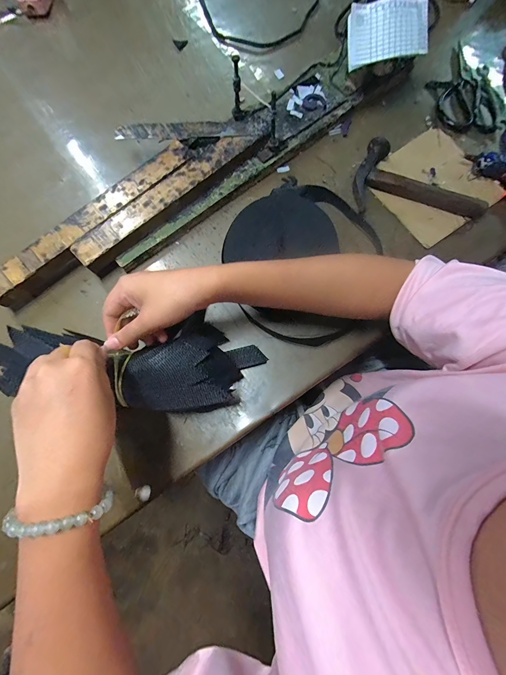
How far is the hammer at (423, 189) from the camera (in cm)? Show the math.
Edge pixels: (368, 144), (481, 216)
True span across the line of sight ≈ 19.7 cm
Span in pixels = √((481 − 368)² + (216 − 144)²) = 134 px
Focal length ≈ 290 px
Distance from the camera = focal length × true span / span in pixels = 290 × 19.7 / 134 = 42.6 cm
